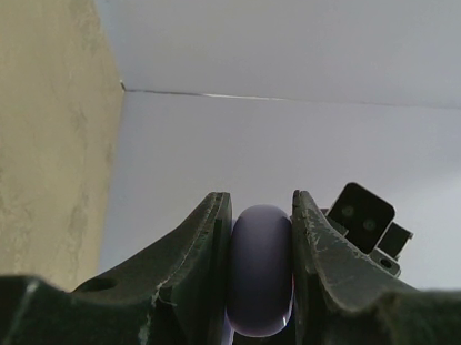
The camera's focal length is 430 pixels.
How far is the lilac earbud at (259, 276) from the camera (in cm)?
12.8
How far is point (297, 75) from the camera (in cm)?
88.7
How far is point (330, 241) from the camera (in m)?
0.10
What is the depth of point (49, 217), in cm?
49.9
